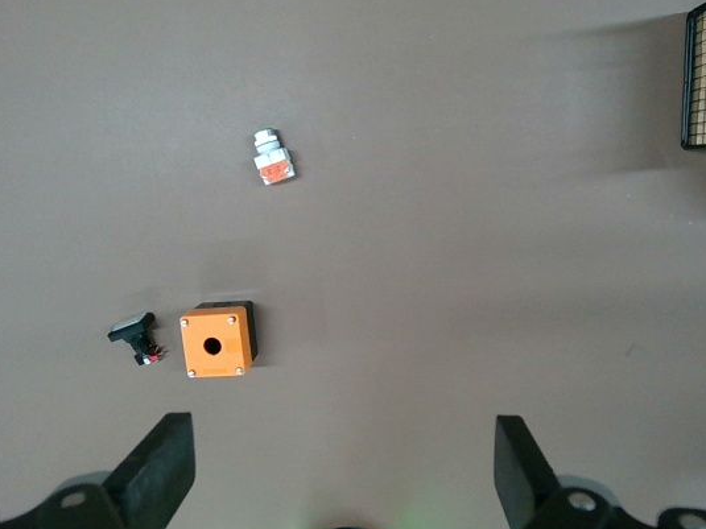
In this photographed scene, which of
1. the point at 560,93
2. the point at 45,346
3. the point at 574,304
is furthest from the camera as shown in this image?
the point at 45,346

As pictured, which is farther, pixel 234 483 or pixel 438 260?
pixel 234 483

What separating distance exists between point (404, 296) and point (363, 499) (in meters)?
0.295

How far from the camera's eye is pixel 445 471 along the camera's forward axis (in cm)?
69.7

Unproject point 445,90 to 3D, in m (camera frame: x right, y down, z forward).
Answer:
(0.111, -0.209, 0.602)

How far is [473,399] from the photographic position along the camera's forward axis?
673mm

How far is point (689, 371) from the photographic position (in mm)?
645

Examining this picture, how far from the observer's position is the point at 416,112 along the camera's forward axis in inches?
24.00

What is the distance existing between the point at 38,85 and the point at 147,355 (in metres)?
0.361

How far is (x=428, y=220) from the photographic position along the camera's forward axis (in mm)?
633

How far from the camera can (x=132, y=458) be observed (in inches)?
4.97

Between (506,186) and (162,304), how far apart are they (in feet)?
1.522

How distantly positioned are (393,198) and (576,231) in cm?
23.0

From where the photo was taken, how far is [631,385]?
65.4 cm

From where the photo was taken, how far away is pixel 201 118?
63.0 cm

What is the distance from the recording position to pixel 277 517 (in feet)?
2.393

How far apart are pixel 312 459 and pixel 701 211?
597 mm

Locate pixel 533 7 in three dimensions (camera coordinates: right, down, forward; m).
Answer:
(0.211, -0.301, 0.577)

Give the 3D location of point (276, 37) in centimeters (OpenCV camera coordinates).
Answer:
(-9.1, -27.1, 60.5)

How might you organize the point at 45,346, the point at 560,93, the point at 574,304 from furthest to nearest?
the point at 45,346 > the point at 574,304 > the point at 560,93

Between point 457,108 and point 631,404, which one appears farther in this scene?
point 631,404

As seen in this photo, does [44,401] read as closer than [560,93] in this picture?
No
